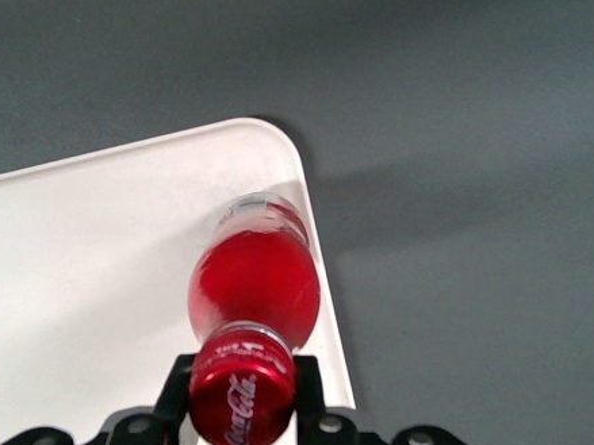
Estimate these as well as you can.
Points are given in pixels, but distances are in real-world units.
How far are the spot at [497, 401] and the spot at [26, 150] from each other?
Just about 35.6cm.
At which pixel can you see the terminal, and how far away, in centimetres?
I can't see the terminal here.
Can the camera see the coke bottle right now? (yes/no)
yes
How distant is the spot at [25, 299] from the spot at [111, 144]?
Somewhere around 12.1cm.
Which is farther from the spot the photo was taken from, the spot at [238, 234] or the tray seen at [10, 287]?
The tray seen at [10, 287] lies farther out.
